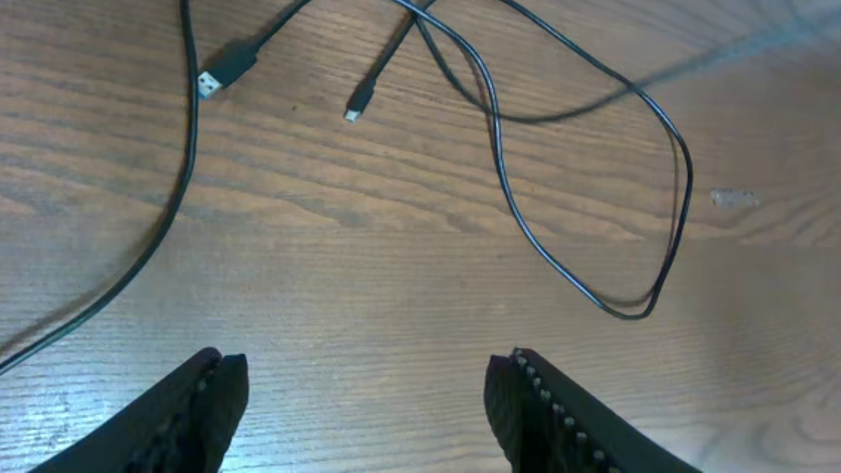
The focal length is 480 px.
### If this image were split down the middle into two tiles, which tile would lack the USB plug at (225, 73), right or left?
right

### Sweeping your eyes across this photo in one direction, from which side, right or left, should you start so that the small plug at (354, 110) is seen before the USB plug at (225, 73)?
right

